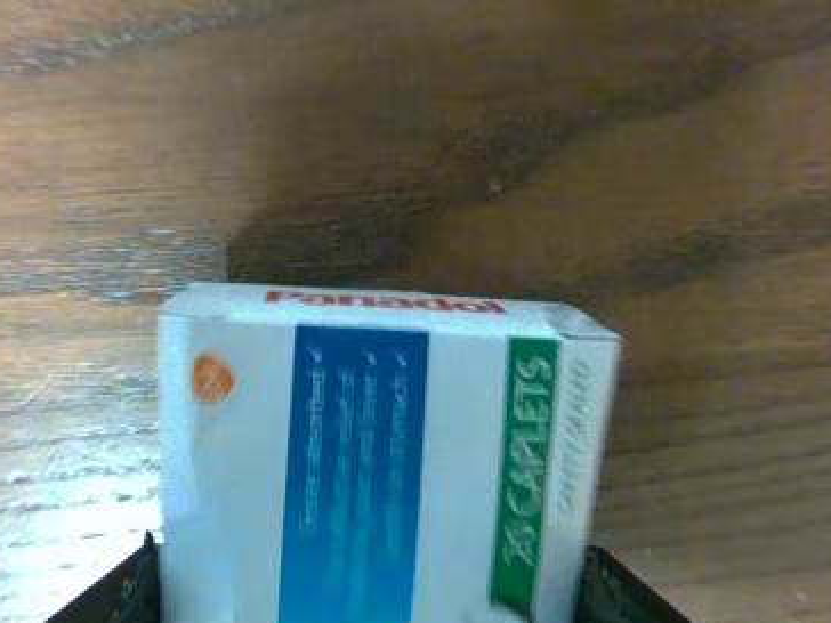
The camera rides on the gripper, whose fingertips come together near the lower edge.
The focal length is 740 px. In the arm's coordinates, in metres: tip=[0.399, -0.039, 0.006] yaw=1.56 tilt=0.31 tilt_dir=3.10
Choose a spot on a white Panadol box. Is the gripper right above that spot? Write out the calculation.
White Panadol box: pixel (384, 416)
Spot straight below the gripper: (368, 606)
Offset right in the picture: about 0.002 m
Offset up in the picture: about 0.028 m
Picture right, in the arm's axes = (cos(yaw), sin(yaw)) = (cos(1.56), sin(1.56)) = (0.011, 1.000)
Picture up, in the arm's axes = (-sin(yaw), cos(yaw)) = (-1.000, 0.011)
Move = offset right * picture right + offset up * picture up = 0.002 * (0.011, 1.000) + 0.028 * (-1.000, 0.011) = (-0.028, 0.002) m
Target = tip + move = (0.399, -0.039) + (-0.028, 0.002) = (0.371, -0.037) m
Distance to move = sqrt((-0.028)^2 + 0.002^2) = 0.028 m
Lined up (within 0.02 m)? 0.028 >= 0.02, so no
